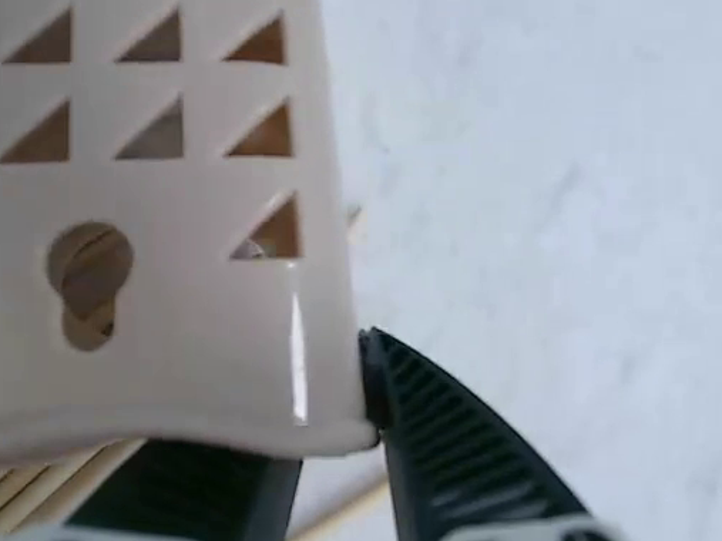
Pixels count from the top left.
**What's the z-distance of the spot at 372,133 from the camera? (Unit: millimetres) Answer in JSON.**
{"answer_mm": 204}

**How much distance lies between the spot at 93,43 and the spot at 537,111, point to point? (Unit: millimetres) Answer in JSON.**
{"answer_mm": 141}

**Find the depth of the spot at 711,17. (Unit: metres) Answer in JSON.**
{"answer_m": 0.227}

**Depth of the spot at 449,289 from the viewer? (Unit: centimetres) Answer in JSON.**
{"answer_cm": 20.3}

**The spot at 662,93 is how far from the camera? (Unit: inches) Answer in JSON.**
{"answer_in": 8.7}

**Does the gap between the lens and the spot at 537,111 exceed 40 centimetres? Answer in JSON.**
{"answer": false}

